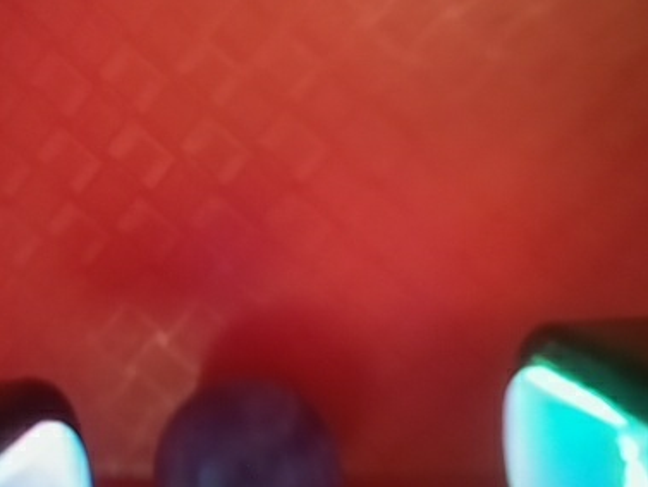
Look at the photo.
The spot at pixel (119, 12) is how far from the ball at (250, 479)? Best guess: 2.6 inches.
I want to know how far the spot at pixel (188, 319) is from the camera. Estimated at 3.4 inches.
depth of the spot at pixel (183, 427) Close to 2.9 inches.
